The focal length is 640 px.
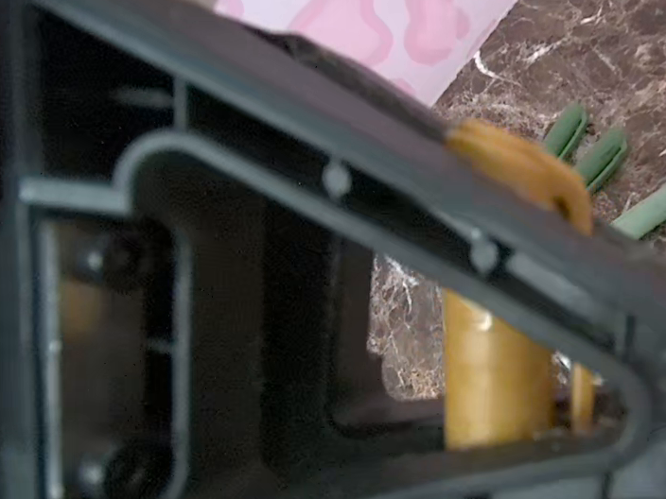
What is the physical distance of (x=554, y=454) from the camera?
5.7cm

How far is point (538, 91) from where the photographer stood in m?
0.403

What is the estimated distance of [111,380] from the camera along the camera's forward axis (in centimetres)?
7.3

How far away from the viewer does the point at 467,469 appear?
0.061 metres

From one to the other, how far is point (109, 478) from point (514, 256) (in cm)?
4.7

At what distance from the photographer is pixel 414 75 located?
56.7 centimetres

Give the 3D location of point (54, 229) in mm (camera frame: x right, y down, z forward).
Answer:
(-24, -1, 67)

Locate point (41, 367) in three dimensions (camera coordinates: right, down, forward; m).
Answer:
(-0.026, 0.011, 0.069)

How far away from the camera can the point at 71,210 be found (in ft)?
0.220

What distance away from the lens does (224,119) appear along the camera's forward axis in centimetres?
6.5

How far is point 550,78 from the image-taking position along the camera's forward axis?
0.401 meters

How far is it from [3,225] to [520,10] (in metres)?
0.464

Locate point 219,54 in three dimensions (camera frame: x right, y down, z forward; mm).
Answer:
(-9, -16, 62)

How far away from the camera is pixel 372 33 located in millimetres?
544
